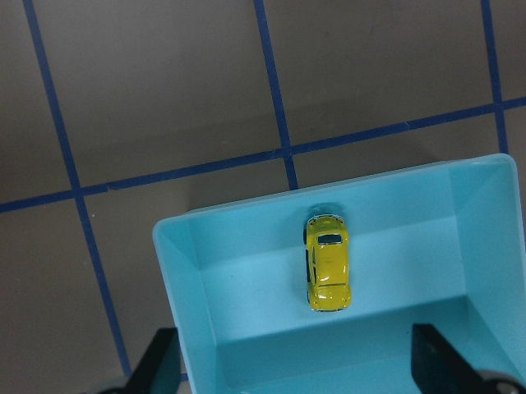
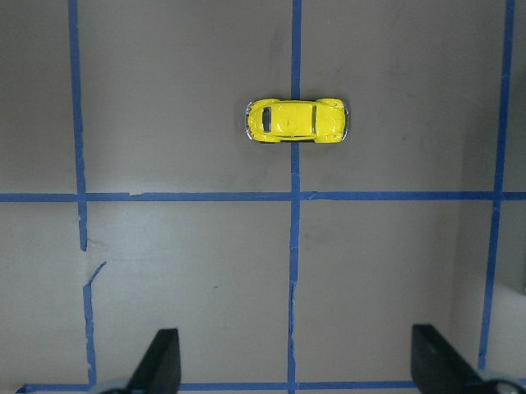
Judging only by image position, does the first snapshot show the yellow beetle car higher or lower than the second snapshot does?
Lower

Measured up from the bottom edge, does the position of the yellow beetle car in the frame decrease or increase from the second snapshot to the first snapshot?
Decrease

